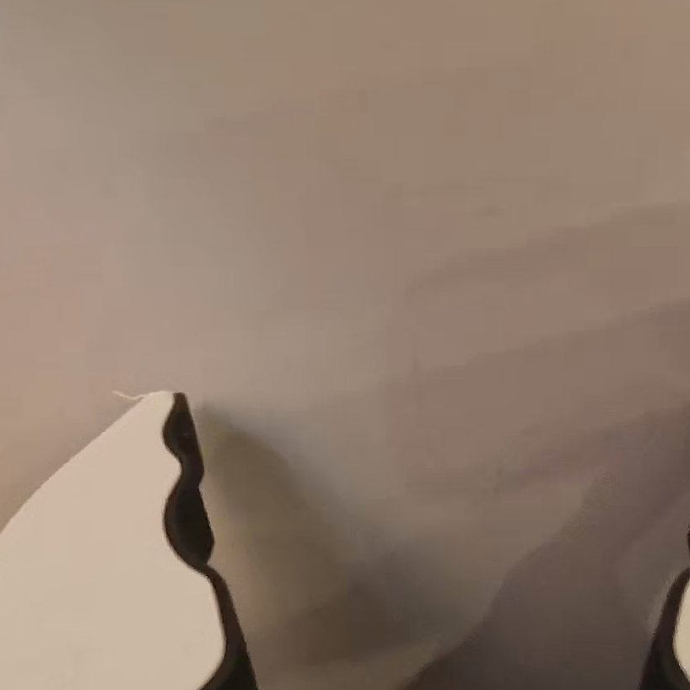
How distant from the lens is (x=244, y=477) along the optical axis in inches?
5.71

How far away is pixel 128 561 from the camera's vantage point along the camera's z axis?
8.6 centimetres

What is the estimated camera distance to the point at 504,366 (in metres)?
0.140

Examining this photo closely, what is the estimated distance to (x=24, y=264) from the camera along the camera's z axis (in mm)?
166

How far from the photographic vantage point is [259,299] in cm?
15.4

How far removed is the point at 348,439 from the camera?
0.143 metres

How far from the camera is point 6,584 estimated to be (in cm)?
8.5

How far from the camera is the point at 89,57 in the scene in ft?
0.578

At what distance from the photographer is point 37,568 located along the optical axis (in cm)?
8.7
